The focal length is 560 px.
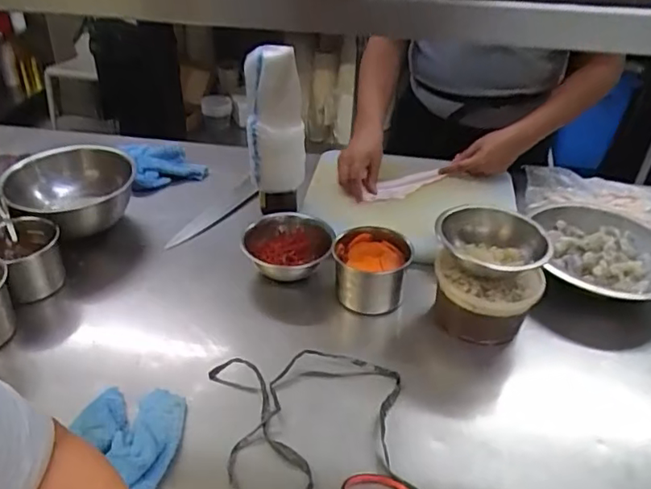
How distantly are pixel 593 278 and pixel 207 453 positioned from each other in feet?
2.18

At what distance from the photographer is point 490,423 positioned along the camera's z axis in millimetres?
713

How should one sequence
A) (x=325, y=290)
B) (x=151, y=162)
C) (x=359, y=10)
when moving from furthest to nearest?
(x=151, y=162) → (x=325, y=290) → (x=359, y=10)

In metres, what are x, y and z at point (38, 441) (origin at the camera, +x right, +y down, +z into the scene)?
(-0.174, 0.119, 0.329)

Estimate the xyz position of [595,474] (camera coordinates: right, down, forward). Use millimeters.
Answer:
(310, 264, 668)

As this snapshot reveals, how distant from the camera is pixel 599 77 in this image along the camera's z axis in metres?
1.22

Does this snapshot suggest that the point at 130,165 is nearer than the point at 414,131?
Yes

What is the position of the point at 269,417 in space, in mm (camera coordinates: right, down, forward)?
(-70, 214, 692)

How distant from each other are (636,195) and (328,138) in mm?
1775

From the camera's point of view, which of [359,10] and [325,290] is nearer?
[359,10]

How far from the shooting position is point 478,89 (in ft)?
4.15

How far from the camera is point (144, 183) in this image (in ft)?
3.78

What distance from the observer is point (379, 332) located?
2.794 feet

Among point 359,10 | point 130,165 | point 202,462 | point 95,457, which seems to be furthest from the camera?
point 130,165

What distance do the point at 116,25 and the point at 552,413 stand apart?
2.31 meters

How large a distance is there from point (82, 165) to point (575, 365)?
0.90m

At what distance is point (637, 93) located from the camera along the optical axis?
7.979ft

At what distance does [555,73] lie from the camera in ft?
4.24

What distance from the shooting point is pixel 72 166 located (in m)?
1.05

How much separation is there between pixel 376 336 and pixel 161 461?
1.169 feet

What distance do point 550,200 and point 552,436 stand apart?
539 millimetres

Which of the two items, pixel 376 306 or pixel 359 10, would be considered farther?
pixel 376 306

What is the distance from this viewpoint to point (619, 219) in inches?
41.91
